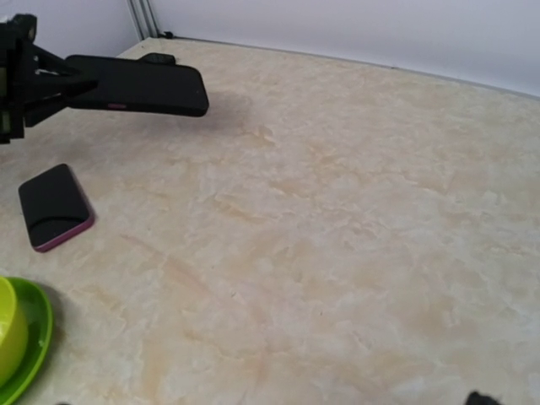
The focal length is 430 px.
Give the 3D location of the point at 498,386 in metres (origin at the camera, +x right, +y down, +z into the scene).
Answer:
(0.154, 0.121, 0.252)

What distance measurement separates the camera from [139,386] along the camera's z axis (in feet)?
0.97

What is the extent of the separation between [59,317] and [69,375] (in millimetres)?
63

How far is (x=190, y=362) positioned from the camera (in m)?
0.30

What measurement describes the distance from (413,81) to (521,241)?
0.947 feet

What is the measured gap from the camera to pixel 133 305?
35.2cm

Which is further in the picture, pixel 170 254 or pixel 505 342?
pixel 170 254

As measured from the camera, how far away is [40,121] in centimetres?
38.4

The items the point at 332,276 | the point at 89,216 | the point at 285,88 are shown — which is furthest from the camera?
the point at 285,88

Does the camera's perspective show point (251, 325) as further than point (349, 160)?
No

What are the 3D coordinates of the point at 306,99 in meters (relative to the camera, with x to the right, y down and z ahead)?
(0.053, -0.134, 0.550)

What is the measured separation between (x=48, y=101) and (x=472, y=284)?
1.318 ft

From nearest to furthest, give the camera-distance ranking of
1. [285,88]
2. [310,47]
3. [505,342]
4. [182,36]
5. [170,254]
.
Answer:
[505,342], [170,254], [285,88], [310,47], [182,36]

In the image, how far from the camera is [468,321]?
0.29 metres

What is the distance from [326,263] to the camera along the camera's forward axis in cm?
35.3

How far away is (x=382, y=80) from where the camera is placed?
557mm

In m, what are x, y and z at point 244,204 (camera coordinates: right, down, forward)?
(-0.021, 0.002, 0.422)

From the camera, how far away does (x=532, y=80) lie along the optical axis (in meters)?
0.50

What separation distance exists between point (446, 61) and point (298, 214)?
1.120 feet

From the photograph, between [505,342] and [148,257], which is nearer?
[505,342]

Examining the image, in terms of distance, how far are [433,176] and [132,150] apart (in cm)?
35.9

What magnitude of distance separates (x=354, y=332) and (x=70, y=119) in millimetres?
543

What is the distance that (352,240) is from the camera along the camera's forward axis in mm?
367
